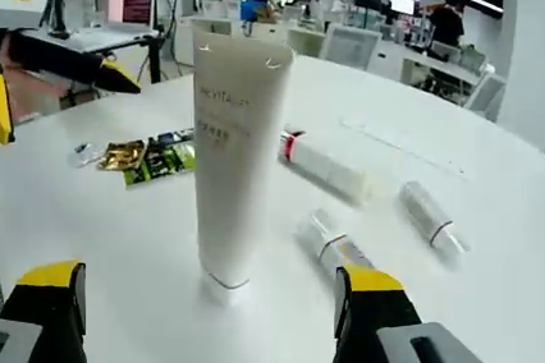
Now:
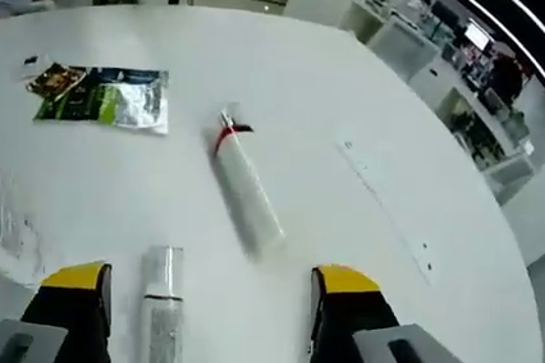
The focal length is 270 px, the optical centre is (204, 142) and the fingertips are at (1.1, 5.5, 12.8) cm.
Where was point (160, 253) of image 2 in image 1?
[310, 219]
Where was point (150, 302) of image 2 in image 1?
[330, 246]
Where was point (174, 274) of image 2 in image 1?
[329, 224]
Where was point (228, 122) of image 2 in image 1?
[286, 134]
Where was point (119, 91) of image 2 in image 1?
[186, 146]
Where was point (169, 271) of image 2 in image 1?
[325, 224]
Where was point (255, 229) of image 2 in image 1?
[347, 191]
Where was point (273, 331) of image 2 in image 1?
[402, 244]
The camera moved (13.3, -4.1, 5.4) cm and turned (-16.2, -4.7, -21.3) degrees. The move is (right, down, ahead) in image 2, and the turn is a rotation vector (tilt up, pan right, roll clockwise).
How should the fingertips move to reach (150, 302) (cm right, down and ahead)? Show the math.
Same point in image 1: (330, 246)
Lens distortion: too large to triangulate
Depth ≈ 15.9 cm
Right of the camera ≈ -3.7 cm
Down from the camera ≈ 11.0 cm
From the fingertips = (right, down, depth) − fingertips = (-3.7, 11.0, 15.9) − (1.1, 5.5, 12.8) = (-4.8, 5.5, 3.1) cm
Between the fingers? no
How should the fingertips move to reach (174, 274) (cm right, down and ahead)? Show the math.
Same point in image 1: (329, 224)
Lens distortion: too large to triangulate
Depth ≈ 17.8 cm
Right of the camera ≈ -2.1 cm
Down from the camera ≈ 9.5 cm
From the fingertips = (right, down, depth) − fingertips = (-2.1, 9.5, 17.8) − (1.1, 5.5, 12.8) = (-3.2, 4.0, 5.0) cm
Between the fingers? no
